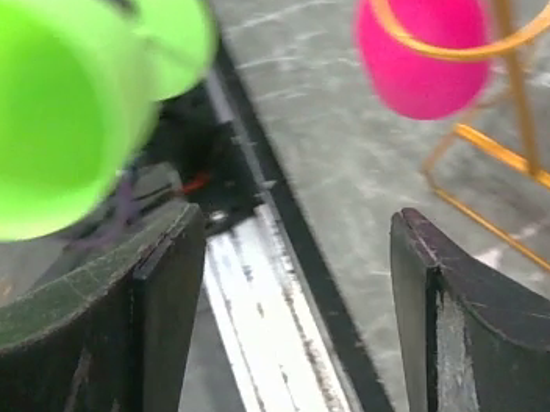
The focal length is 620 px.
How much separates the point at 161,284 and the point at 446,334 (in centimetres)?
5.0

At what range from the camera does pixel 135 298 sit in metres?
0.10

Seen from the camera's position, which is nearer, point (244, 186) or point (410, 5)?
point (410, 5)

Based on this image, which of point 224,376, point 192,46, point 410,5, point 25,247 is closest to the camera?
point 410,5

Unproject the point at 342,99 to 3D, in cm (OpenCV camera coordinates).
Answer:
(7.1, -11.1, 62.7)

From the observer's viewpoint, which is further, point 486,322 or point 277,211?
point 277,211

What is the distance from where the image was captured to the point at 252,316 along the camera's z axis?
0.60m

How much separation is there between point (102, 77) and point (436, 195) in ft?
1.37

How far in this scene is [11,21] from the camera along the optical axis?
7.76 inches

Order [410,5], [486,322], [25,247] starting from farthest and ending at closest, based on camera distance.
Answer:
[25,247] > [410,5] > [486,322]

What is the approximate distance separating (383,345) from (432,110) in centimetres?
24.2

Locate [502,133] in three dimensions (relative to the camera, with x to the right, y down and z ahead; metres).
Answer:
(0.206, -0.065, 0.539)

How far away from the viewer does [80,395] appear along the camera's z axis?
0.07 m

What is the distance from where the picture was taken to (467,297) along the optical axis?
0.09 meters

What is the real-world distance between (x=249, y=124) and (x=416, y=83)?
0.34 meters

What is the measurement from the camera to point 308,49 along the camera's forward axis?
2.184ft

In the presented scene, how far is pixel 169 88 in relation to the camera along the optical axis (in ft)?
1.15

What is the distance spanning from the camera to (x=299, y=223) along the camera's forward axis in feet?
2.00

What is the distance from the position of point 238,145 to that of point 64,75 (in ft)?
1.49

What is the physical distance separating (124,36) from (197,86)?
52.2cm

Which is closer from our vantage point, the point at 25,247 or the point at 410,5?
the point at 410,5

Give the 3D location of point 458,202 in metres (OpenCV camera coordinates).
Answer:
(0.164, -0.003, 0.540)

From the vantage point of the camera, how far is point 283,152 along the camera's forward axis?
641 mm
